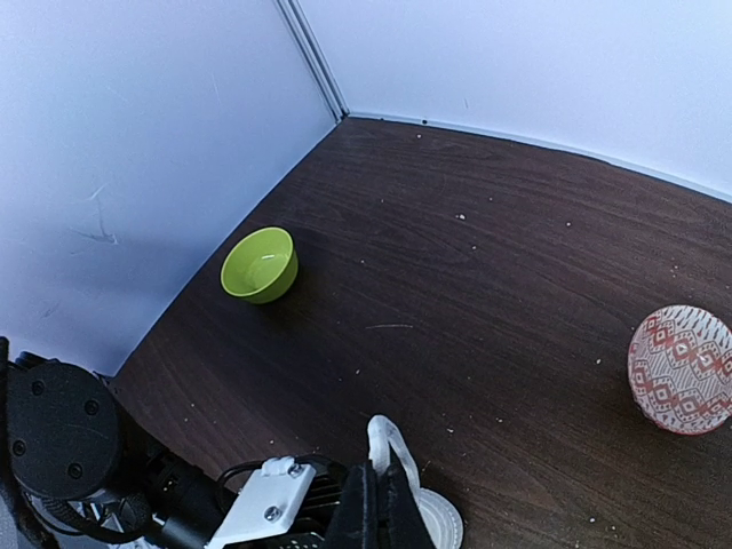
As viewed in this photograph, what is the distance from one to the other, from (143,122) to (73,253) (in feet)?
0.779

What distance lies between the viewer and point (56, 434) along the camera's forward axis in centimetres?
10.8

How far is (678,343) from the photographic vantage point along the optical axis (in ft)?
0.938

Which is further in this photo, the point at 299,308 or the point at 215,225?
the point at 215,225

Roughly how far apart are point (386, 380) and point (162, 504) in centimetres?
26.7

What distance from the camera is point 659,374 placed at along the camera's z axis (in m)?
0.287

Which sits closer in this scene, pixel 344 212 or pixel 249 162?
pixel 344 212

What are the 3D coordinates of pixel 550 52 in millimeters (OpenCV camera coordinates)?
(236, -290, 418)

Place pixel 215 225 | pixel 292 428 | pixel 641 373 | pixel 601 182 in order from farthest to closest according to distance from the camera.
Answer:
pixel 215 225 > pixel 601 182 > pixel 292 428 > pixel 641 373

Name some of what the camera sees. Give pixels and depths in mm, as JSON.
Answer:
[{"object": "green bowl", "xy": [261, 263], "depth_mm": 547}, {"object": "red-patterned bowl", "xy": [679, 368], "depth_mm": 280}]

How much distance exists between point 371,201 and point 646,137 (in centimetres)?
41.2

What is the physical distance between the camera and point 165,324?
569 millimetres

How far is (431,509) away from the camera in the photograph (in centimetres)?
26.3

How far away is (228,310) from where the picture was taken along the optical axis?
0.537 m

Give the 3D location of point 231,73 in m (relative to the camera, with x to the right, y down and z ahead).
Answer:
(-0.250, -0.353, 0.600)

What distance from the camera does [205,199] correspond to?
25.74 inches

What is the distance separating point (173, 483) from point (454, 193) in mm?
474

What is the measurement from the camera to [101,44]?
16.15 inches
